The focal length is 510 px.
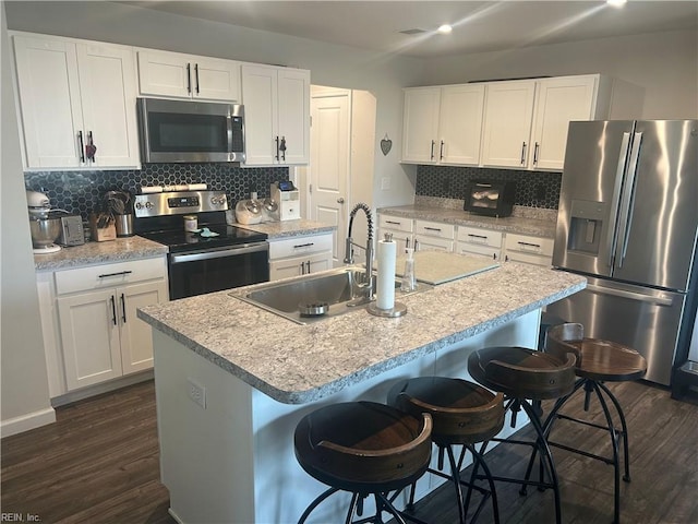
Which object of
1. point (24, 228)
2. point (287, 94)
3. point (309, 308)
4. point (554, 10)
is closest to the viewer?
point (309, 308)

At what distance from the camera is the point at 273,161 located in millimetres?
4031

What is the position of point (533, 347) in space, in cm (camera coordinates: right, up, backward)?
(104, -48, -286)

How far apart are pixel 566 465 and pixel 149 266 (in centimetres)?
264

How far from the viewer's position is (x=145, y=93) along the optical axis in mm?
3285

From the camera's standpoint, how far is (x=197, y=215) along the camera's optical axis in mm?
3959

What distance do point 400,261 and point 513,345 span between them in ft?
2.46

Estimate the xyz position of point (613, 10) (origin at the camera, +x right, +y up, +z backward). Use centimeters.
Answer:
(171, 162, -327)

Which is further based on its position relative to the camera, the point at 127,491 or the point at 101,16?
the point at 101,16

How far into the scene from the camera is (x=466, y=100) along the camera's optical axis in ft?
15.7

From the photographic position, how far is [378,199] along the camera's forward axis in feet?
17.5

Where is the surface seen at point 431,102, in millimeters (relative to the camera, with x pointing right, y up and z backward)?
(825, 1601, -5078)

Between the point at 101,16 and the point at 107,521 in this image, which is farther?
the point at 101,16

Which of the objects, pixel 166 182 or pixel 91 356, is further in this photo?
pixel 166 182

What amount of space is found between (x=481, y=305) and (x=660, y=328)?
2087 mm

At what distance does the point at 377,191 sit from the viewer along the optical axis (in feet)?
17.4

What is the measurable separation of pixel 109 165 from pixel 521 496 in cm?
299

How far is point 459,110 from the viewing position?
4.85 meters

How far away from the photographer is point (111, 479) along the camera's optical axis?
2420 millimetres

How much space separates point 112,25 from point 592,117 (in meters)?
3.59

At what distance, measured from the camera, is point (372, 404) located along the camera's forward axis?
1756 millimetres

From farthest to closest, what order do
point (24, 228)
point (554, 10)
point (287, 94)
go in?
point (287, 94)
point (554, 10)
point (24, 228)

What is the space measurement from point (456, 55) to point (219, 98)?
2.67 m
